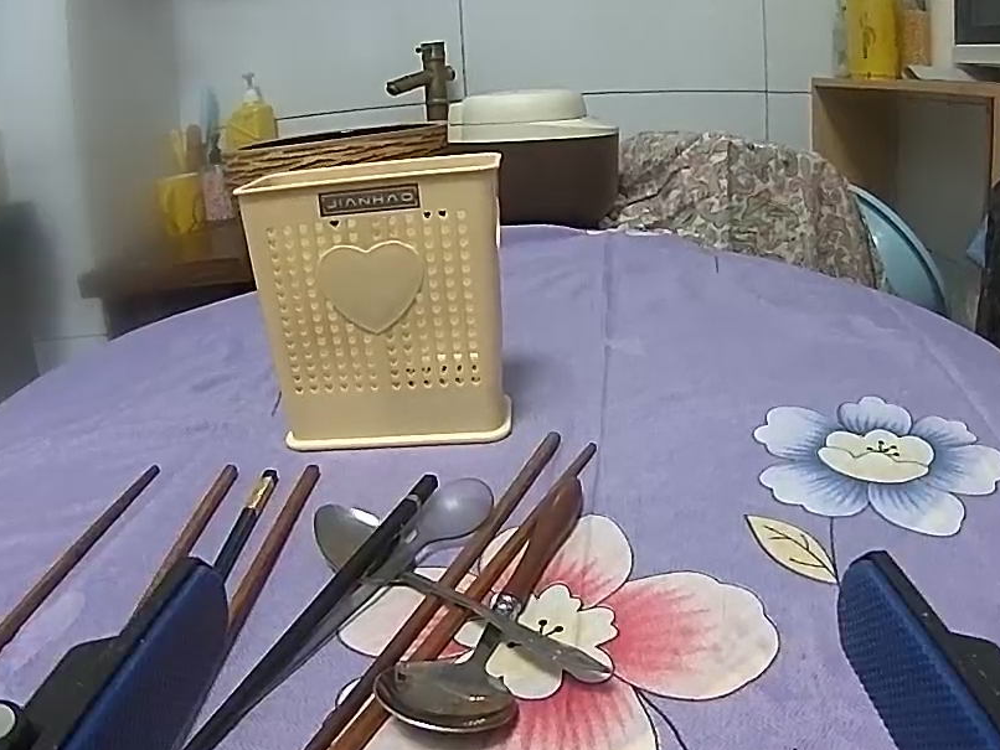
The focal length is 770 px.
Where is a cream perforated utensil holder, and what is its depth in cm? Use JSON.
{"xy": [375, 263], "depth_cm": 39.2}
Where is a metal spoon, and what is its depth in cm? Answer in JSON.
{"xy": [457, 699], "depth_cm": 22.5}
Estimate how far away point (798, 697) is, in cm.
23.0
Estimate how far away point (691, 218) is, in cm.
100.5
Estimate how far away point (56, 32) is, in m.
0.957
